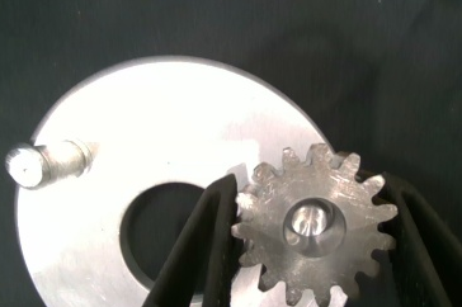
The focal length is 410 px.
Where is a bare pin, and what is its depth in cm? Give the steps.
Location: (47, 165)
Edge pixels: (7, 171), (92, 158)
Apparent span = √((92 − 7)² + (171 − 158)²) = 86 px
Physical span ≈ 3.0 cm
Distance from the camera = focal length × physical span ÷ apparent span = 410 × 3.0 ÷ 86 = 14.3 cm
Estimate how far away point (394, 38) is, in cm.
14.1
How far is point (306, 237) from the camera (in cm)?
10.4
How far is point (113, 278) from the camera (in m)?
0.170
